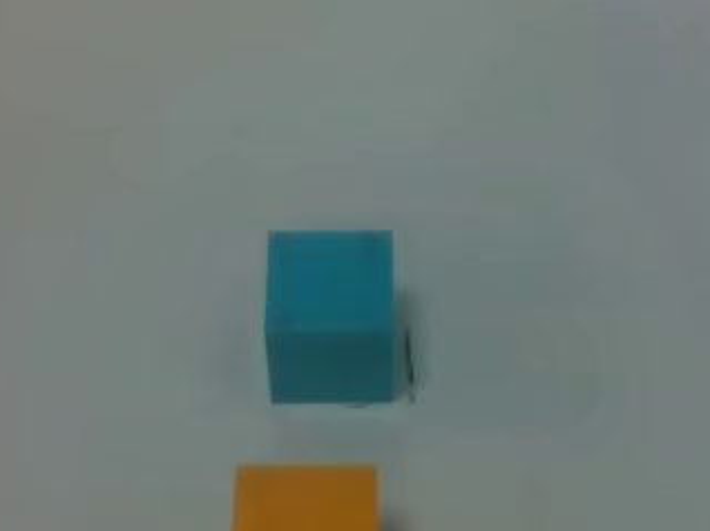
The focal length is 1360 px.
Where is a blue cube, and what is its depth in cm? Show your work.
Location: (331, 342)
Edge pixels: (331, 233), (331, 402)
Size in pixels = 402 - 233 = 169 px
Actual size: about 5.5 cm
Distance = focal length * actual size / size in pixels = 1360 * 5.5 / 169 = 44.3 cm
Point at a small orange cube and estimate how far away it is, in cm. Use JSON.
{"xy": [306, 520], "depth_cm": 37.2}
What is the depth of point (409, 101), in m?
0.534
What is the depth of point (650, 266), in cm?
48.3
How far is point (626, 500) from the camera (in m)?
0.422
